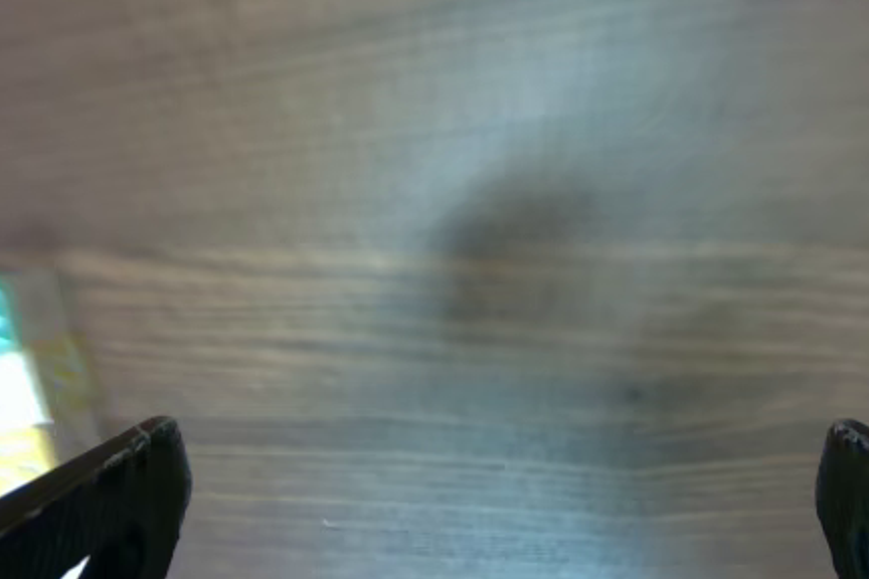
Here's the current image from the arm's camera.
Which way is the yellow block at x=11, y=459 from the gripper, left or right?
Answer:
left
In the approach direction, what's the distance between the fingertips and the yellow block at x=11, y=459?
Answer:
~114 millimetres
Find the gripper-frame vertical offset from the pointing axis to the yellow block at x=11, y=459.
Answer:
down 118 millimetres
